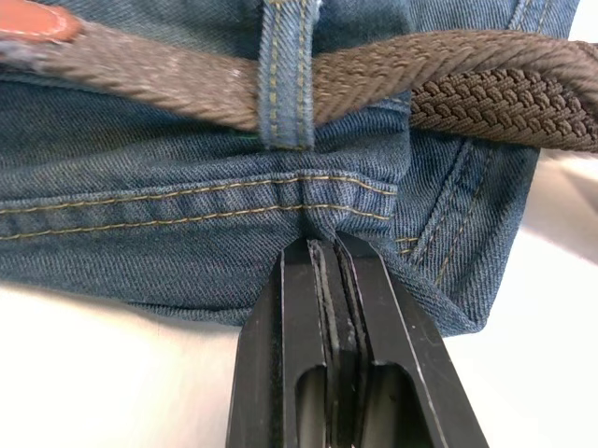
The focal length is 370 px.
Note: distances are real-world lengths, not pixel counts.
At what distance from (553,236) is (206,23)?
0.131m

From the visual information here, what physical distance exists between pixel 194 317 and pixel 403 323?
60mm

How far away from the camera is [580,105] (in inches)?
4.06

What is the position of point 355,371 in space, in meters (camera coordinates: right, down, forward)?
(0.010, 0.026, 0.061)

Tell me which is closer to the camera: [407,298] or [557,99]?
[407,298]

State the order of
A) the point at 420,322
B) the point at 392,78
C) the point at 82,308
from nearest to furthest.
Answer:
1. the point at 420,322
2. the point at 392,78
3. the point at 82,308

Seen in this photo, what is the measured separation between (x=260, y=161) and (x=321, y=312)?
41 mm

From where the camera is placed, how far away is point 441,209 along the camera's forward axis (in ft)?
0.366

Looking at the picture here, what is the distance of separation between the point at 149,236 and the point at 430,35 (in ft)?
0.283

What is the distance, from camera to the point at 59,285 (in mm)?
100

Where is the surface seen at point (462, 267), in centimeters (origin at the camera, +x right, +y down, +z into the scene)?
(4.8, 1.4, 10.5)

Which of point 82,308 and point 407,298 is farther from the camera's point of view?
point 82,308

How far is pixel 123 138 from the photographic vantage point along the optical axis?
9.7 centimetres

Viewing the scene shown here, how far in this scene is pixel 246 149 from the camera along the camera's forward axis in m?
0.092

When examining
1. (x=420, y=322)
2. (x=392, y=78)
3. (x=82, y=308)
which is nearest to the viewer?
(x=420, y=322)

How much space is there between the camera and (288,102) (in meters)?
0.083

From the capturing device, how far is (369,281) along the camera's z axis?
0.068m

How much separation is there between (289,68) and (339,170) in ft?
0.085

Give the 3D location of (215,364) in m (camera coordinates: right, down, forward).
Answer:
(-0.023, 0.042, 0.103)

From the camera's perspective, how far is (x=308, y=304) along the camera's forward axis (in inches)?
2.52

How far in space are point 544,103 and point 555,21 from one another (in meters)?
0.056

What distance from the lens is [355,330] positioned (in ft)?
0.204

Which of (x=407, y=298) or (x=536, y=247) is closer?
(x=407, y=298)
